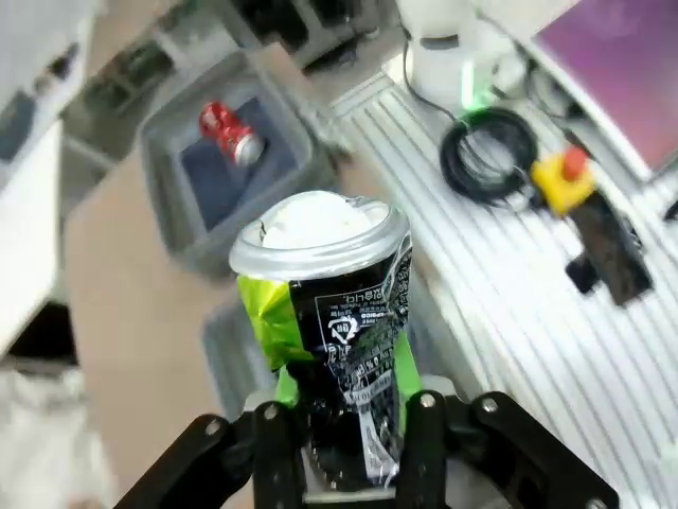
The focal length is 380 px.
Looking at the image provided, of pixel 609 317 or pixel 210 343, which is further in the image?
pixel 609 317

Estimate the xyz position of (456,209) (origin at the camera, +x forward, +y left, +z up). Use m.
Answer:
(0.576, -0.182, 0.080)

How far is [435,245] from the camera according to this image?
22.57 inches

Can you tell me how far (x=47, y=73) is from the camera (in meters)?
1.19

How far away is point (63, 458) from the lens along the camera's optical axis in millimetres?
498

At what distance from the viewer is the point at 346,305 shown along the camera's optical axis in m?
0.11

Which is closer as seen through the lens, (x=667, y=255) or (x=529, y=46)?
(x=667, y=255)

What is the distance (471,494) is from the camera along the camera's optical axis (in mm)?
318

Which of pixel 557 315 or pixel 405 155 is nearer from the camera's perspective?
pixel 557 315

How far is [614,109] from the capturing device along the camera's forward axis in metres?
0.47

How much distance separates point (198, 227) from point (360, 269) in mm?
481

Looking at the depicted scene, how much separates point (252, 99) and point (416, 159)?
29.1 cm

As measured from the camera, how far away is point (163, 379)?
49.9 cm

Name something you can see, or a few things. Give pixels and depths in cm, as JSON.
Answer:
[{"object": "black can", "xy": [331, 318], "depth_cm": 11.2}]

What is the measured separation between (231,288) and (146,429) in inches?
10.20

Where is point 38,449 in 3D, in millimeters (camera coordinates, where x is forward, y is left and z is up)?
(481, 551, -345)

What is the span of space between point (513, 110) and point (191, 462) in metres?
0.66

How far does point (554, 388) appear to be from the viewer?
1.503 feet
